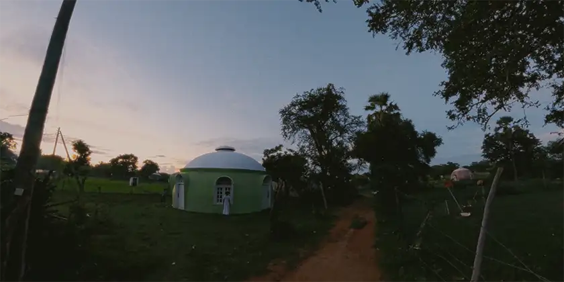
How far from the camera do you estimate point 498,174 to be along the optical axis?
133 inches

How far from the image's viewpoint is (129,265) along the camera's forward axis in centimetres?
900

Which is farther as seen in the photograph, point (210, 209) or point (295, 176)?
point (295, 176)

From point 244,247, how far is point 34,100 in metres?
8.62

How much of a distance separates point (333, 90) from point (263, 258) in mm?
17979

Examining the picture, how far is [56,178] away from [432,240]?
1030 centimetres

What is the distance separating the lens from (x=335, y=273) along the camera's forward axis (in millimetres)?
9859

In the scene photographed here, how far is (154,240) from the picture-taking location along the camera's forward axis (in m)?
12.2

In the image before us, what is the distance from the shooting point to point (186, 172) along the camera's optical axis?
21469 mm

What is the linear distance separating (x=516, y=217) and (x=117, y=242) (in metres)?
15.4

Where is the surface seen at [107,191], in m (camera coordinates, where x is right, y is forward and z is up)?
(-14.89, 30.25, -4.32)

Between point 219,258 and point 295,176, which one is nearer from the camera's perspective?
point 219,258

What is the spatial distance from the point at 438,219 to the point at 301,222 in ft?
19.8

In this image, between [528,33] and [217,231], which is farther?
[217,231]

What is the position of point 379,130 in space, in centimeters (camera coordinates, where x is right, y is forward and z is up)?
(354, 1296, 38)

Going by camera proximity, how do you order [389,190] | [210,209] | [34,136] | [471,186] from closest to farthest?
[34,136] < [389,190] < [210,209] < [471,186]

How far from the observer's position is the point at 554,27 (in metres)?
6.24

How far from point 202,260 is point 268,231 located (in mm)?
4931

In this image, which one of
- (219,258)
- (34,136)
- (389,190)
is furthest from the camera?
(389,190)

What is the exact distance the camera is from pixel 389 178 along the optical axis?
41.4ft

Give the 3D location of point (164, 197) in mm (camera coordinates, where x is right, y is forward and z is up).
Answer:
(-9032, 27391, -4322)

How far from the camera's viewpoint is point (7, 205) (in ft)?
19.2

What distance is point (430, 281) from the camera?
816cm
